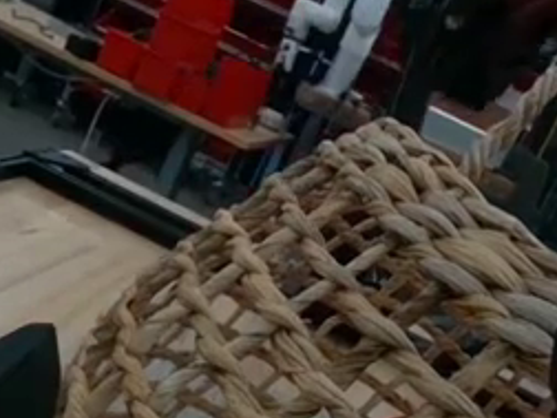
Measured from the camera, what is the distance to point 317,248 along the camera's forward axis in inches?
7.40

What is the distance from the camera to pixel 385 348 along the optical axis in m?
0.171

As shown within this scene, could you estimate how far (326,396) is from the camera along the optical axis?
15.6cm

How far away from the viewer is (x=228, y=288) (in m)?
0.192

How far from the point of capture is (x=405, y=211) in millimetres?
194

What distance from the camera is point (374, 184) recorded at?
204 mm

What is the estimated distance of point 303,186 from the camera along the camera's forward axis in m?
0.218
